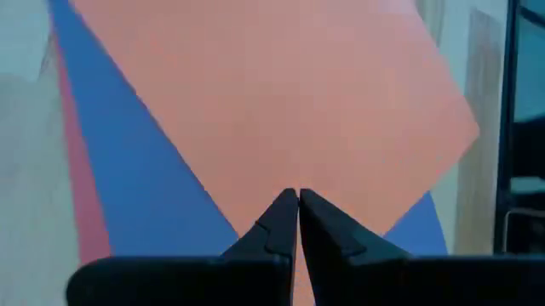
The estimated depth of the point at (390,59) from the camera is 9 inches.
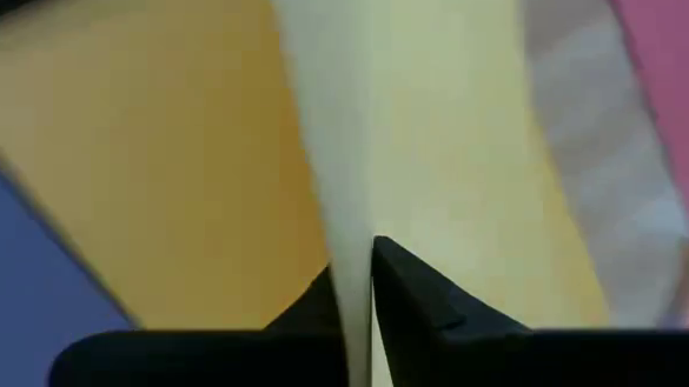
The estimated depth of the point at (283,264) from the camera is 8 inches.
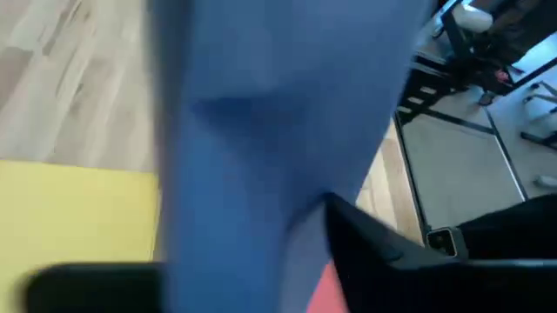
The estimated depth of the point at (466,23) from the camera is 89 inches.
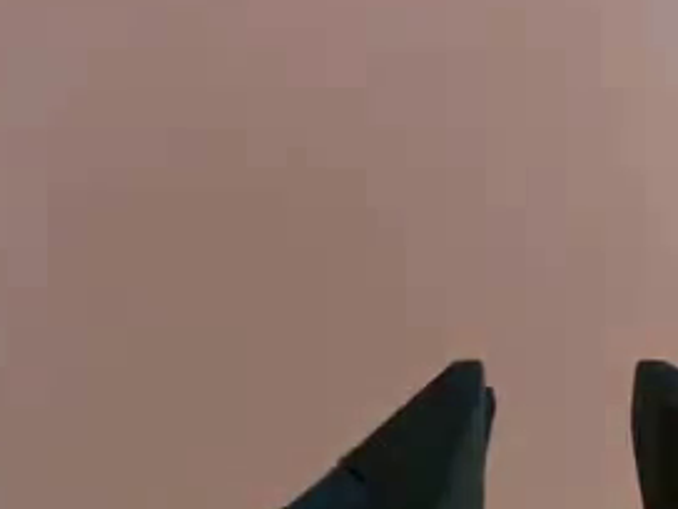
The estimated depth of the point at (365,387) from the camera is 6 inches.
